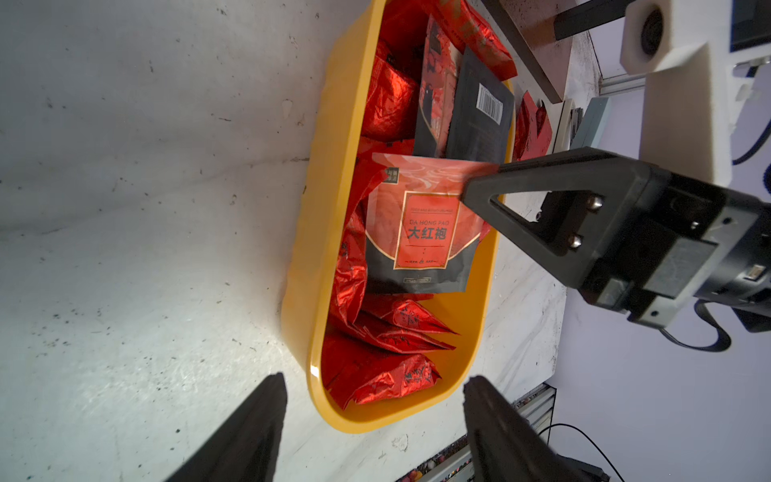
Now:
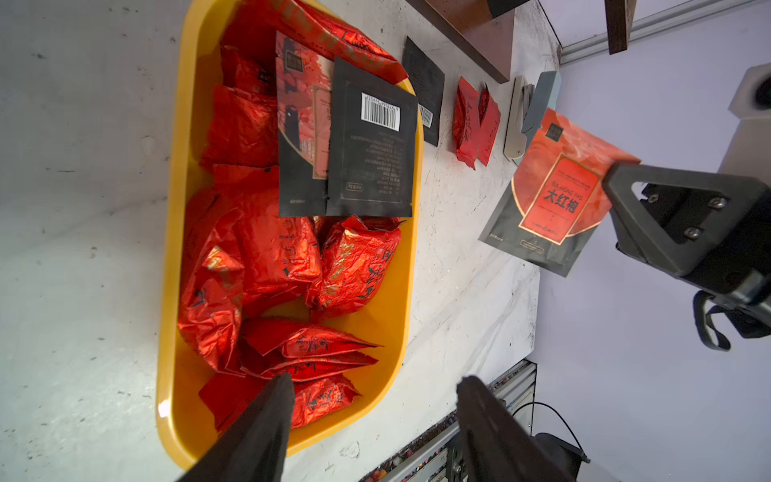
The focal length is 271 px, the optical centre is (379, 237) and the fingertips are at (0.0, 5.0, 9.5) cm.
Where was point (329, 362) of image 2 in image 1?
[422, 339]
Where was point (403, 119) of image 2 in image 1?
[504, 114]
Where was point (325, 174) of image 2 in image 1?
[442, 154]
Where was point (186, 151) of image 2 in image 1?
[363, 106]
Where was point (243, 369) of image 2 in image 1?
[365, 328]
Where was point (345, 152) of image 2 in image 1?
[461, 136]
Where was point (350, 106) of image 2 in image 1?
[470, 93]
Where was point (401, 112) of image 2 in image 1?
[503, 107]
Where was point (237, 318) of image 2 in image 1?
[367, 277]
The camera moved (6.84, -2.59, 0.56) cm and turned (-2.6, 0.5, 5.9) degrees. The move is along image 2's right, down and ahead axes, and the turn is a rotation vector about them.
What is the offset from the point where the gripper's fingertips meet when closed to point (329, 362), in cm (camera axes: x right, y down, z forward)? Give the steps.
Match in image 1: (422, 339)
Lens distortion: small
Without the rotation = (422, 339) rotated by (2.6, -0.5, -5.9) degrees = (428, 320)
Disparity in x = 428 - 329 = 99 px
Pixels from centre = 428 - 379 = 49 px
Depth = (focal length × move right - pixels from centre × move ahead) / disparity = (271 × 6.84 - 49 × 0.56) / 99 = (1853.64 - 27.44) / 99 = 1826.2 / 99 = 18.4 cm
Right of the camera ≈ -3.4 cm
Down from the camera ≈ 7.9 cm
Offset = (right, down, depth) - fingertips = (-3.4, 7.9, 18.4) - (0.0, 5.0, 9.5) = (-3.4, 2.9, 8.9) cm
Between the fingers? no
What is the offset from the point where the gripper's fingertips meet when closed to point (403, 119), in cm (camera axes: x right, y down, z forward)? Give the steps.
Match in image 1: (504, 114)
Lens distortion: small
Without the rotation = (504, 114) rotated by (2.6, -0.5, -5.9) degrees = (490, 87)
Disparity in x = 490 - 403 = 87 px
Pixels from centre = 490 - 379 = 111 px
Depth = (focal length × move right - pixels from centre × move ahead) / disparity = (271 × 6.84 - 111 × 0.56) / 87 = (1853.64 - 62.16) / 87 = 1791.48 / 87 = 20.6 cm
Right of the camera ≈ 1.9 cm
Down from the camera ≈ -8.4 cm
Offset = (right, down, depth) - fingertips = (1.9, -8.4, 20.6) - (0.0, 5.0, 9.5) = (1.9, -13.4, 11.1) cm
Between the fingers? no
